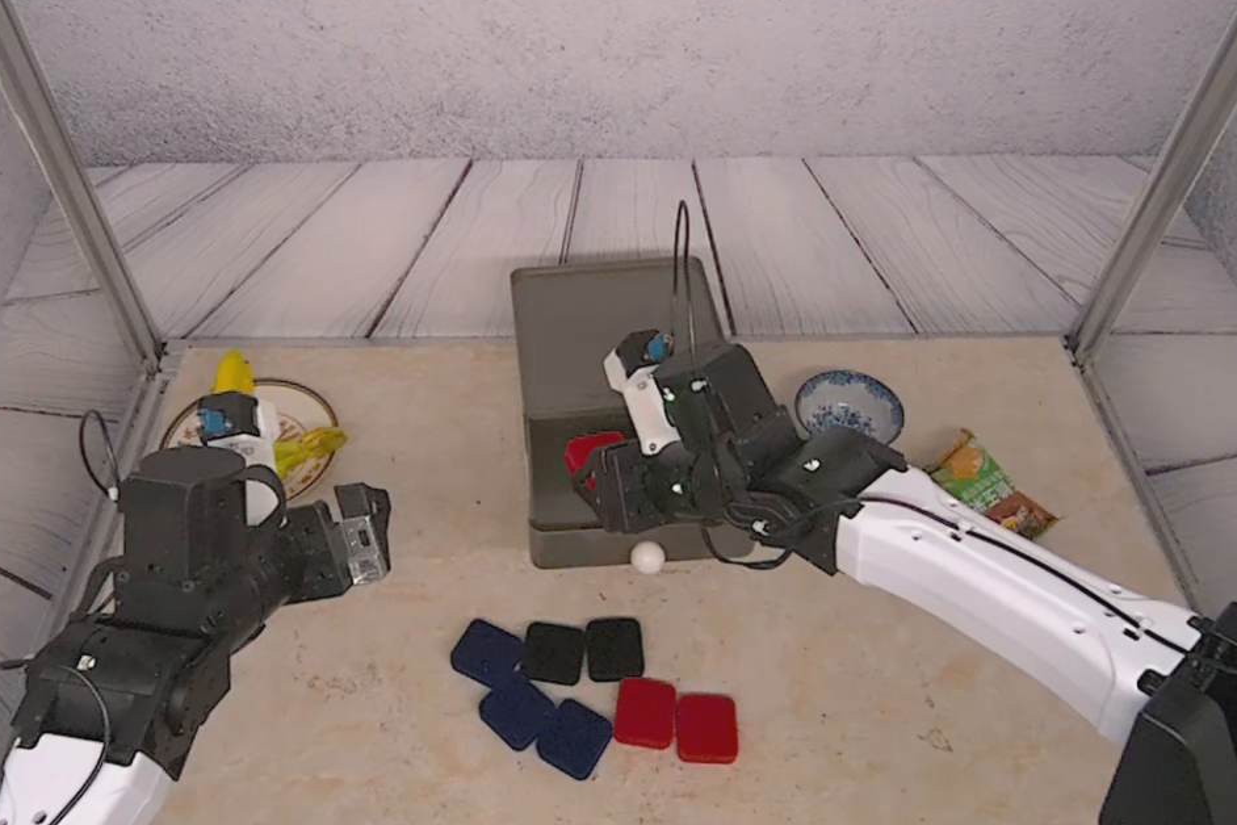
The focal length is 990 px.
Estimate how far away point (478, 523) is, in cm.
108.7
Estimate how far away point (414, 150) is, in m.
1.071
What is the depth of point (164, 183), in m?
1.097
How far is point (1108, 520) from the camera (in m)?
1.070
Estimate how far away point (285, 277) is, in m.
1.204
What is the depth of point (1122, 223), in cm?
114.0
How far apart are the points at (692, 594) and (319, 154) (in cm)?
61.5
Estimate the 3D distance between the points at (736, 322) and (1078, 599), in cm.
78.5
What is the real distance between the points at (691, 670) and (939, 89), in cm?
64.0
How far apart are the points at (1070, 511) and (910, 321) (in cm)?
31.3
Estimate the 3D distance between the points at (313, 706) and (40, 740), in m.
0.483
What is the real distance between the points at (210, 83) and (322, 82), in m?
0.113
